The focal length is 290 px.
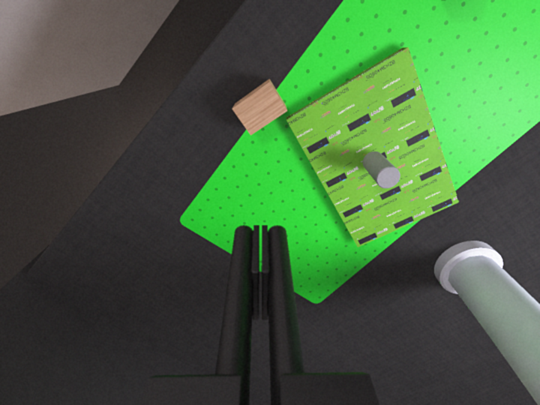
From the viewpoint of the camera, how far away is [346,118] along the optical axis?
33.2 cm

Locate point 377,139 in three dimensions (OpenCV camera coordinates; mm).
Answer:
(127, -75, 344)

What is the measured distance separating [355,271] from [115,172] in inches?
14.73

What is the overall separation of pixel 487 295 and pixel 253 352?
1.288ft

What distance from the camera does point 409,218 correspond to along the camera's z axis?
0.396 meters

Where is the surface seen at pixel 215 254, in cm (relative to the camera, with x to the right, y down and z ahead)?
(-8.2, 7.9, 44.2)

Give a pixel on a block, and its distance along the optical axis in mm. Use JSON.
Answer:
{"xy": [259, 107], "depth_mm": 308}

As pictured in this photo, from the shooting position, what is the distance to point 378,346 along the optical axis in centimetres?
54.5

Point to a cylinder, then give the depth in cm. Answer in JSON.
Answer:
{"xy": [381, 169], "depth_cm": 30.7}

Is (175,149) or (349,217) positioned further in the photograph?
(349,217)

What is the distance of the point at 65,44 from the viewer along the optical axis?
25.76 inches

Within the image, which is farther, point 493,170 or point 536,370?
point 493,170

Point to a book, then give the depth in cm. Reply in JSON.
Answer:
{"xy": [386, 128], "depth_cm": 33.8}

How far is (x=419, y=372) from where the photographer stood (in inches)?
22.98

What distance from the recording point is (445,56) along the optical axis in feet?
1.033

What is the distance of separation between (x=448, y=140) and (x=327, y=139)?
0.503ft

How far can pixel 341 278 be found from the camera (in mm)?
465

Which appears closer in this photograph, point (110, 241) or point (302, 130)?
point (302, 130)

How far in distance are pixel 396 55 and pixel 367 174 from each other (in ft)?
0.437

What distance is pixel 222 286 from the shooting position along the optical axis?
0.473 metres
